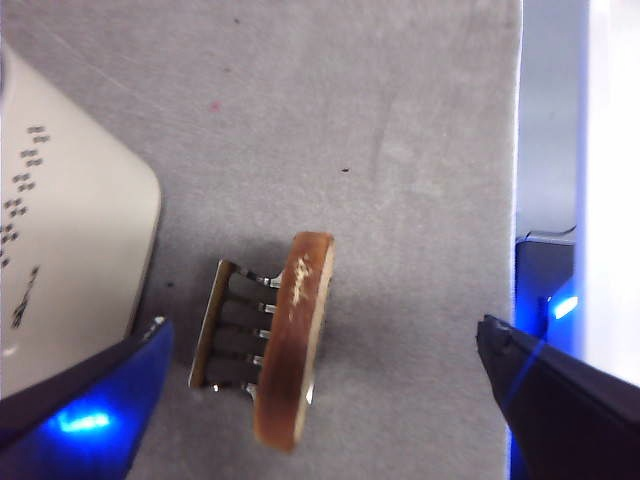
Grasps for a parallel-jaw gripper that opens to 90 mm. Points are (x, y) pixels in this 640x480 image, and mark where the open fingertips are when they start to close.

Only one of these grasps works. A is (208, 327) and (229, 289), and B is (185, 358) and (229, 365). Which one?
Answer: B

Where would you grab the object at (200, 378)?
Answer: [[199, 306], [239, 310]]

